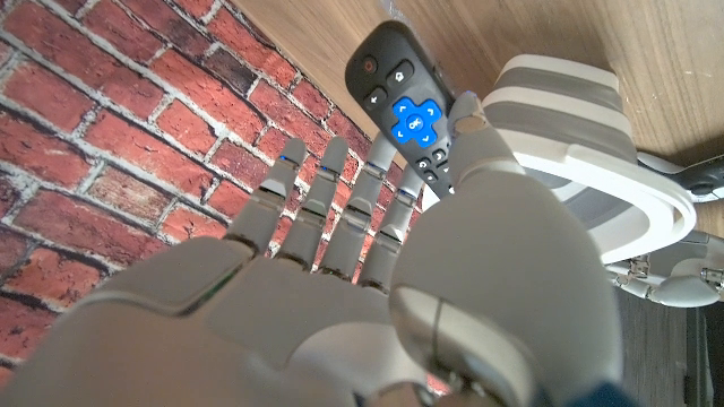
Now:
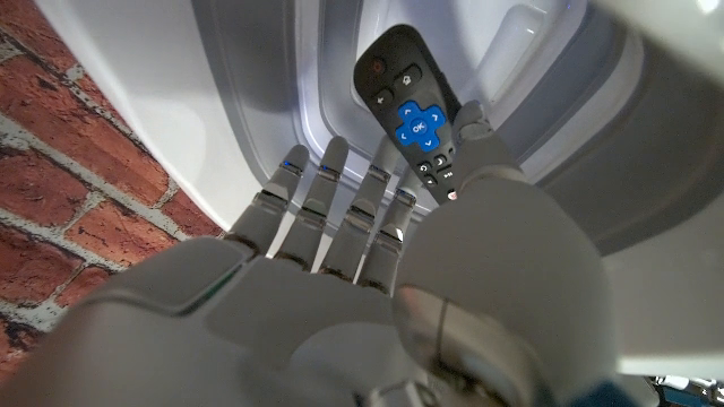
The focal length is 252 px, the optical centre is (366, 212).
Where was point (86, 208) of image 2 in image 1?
[336, 222]
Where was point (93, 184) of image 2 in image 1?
[336, 210]
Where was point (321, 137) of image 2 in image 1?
hidden
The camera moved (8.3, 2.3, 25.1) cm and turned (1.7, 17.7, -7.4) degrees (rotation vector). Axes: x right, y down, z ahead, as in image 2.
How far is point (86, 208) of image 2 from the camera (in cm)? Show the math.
Match in image 1: (336, 222)
Lens distortion: small
Corrected for the turn = (336, 222) rotated by (-1.7, -17.7, 7.4) degrees = (250, 221)
Parallax in x = 250 - 86 = 164 px
Pixels from centre = 250 - 366 = -116 px
Depth = (focal length * move right - pixels from centre * move ahead) / parallax = (252 * 8.3 - (-116) * 25.1) / 164 = (2091.6 - (-2911.6)) / 164 = 5003.2 / 164 = 30.5 cm
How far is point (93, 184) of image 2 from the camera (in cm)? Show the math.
Match in image 1: (336, 210)
Lens distortion: small
Corrected for the turn = (336, 210) rotated by (-1.7, -17.7, 7.4) degrees = (252, 208)
Parallax in x = 252 - 93 = 159 px
Pixels from centre = 252 - 366 = -114 px
Depth = (focal length * move right - pixels from centre * move ahead) / parallax = (252 * 8.3 - (-114) * 25.1) / 159 = (2091.6 - (-2861.4)) / 159 = 4953 / 159 = 31.2 cm
